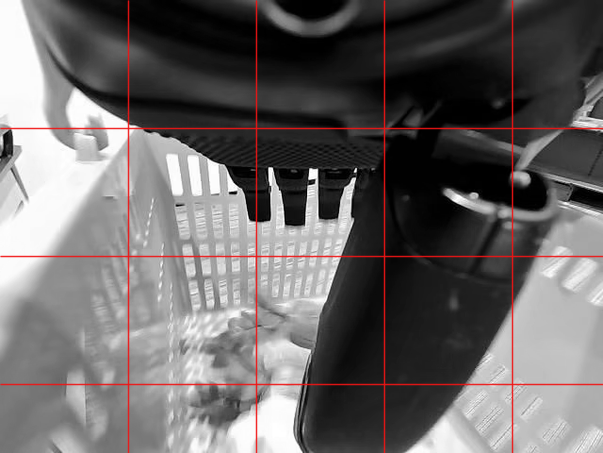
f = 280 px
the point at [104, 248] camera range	141mm
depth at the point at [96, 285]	133mm
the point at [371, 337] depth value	66mm
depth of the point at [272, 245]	302mm
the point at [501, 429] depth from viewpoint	233mm
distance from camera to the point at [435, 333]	60mm
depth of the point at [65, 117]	129mm
